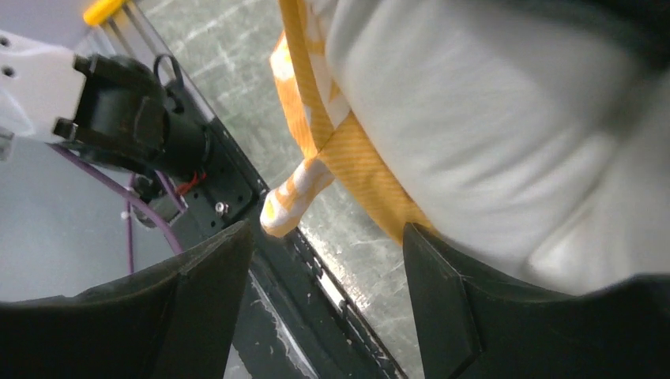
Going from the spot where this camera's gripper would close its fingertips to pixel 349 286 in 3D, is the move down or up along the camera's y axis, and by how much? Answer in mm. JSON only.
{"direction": "down", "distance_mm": 69}

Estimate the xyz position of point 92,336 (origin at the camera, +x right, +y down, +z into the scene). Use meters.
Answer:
(-0.040, 0.024, 0.054)

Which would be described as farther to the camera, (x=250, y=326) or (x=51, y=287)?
(x=51, y=287)

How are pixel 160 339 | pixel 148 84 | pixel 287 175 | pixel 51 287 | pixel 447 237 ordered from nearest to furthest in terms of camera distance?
1. pixel 160 339
2. pixel 447 237
3. pixel 148 84
4. pixel 287 175
5. pixel 51 287

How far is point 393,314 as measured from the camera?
29.0 cm

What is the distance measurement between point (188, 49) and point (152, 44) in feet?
0.21

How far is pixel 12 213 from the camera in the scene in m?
0.48

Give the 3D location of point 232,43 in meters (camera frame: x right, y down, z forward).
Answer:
(-0.130, -0.174, 0.409)

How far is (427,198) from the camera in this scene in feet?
0.37

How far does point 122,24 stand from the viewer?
0.48 metres

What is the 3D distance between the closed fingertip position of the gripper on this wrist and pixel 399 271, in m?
0.17

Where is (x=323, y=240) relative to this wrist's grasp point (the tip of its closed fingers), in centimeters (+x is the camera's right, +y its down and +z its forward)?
(-1.1, 3.1, 17.4)

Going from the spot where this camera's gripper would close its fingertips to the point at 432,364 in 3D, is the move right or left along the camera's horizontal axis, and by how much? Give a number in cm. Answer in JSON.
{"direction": "right", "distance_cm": 3.4}

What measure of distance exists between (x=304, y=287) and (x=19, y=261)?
16.45 inches

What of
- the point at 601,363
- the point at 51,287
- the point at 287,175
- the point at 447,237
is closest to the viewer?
the point at 601,363

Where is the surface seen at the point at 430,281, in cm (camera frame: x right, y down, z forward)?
(2.7, 2.8, 10.3)

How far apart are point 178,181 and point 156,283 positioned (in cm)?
32.7

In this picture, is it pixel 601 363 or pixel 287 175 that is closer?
pixel 601 363

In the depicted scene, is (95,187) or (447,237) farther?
(95,187)

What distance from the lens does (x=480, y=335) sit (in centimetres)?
6.8

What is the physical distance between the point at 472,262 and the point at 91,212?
1.582 ft

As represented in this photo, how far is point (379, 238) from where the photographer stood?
1.006ft

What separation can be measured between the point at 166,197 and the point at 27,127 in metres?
0.17

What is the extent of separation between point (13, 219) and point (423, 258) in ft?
1.99

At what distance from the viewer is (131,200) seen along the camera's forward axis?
0.968 ft

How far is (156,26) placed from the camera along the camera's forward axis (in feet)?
1.50

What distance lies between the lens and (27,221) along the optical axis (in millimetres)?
464
